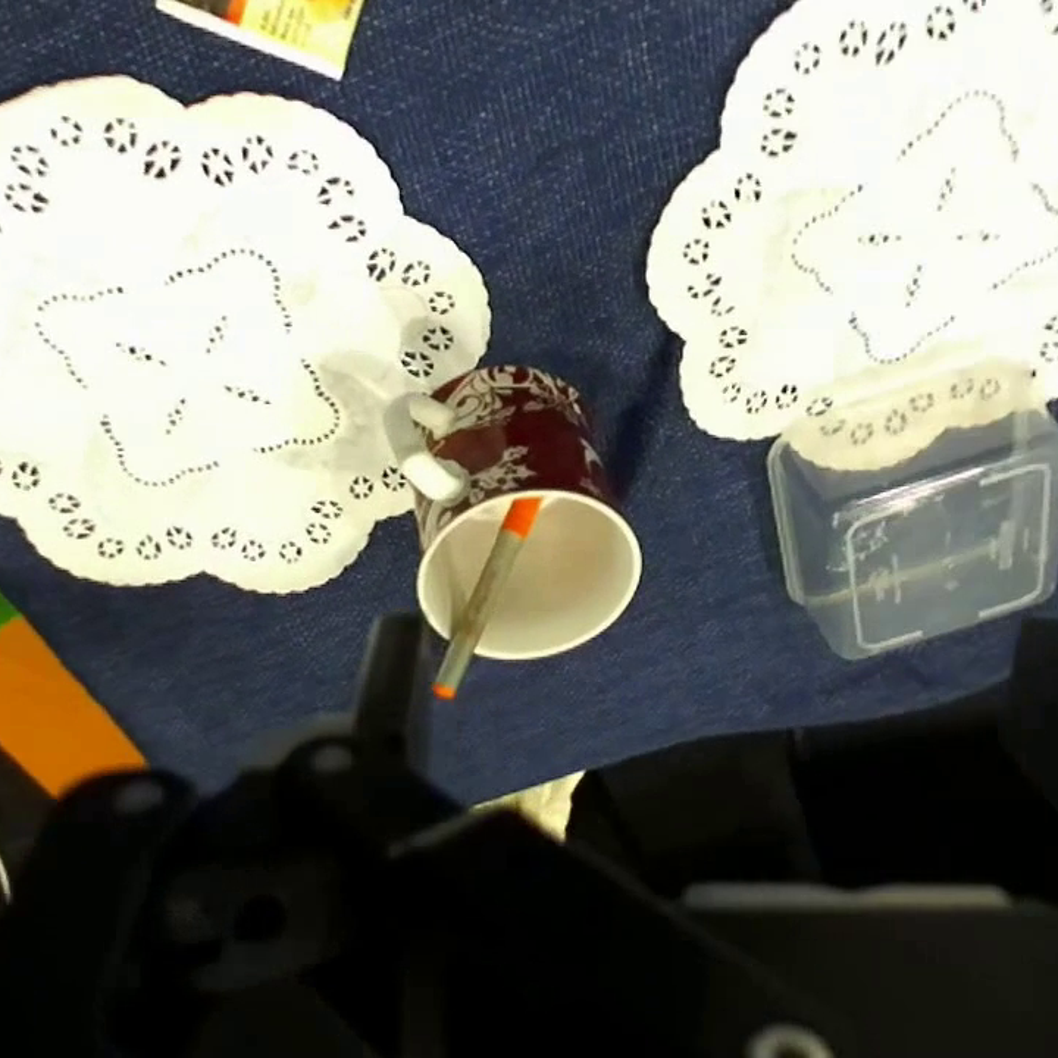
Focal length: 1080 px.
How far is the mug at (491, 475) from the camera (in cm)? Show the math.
Physical span ≈ 12.5 cm
Edges: (456, 379), (558, 652)
Span in the image = sqrt((558 - 456)^2 + (652 - 379)^2) = 291 px
Distance from the camera = focal length * physical span / span in the image = 1080 * 12.5 / 291 = 46.4 cm
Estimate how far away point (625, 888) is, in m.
0.089
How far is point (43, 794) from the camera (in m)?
1.682
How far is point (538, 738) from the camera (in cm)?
64.8
